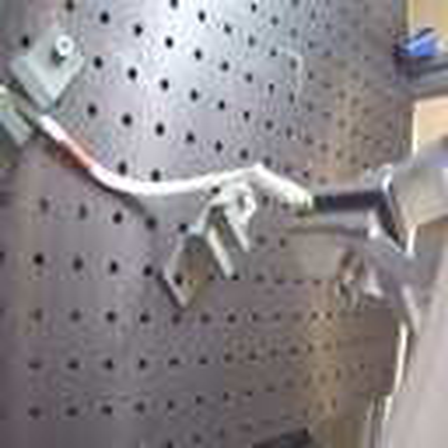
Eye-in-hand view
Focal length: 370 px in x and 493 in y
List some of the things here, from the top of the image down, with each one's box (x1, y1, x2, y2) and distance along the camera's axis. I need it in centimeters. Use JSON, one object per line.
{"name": "gray metal bracket", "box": [10, 24, 84, 112], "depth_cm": 19.7}
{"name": "blue plastic object", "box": [402, 28, 438, 60], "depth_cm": 42.3}
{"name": "gray metal bracket", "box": [0, 88, 32, 178], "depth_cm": 16.5}
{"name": "gray metal bracket", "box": [161, 182, 259, 308], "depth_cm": 26.3}

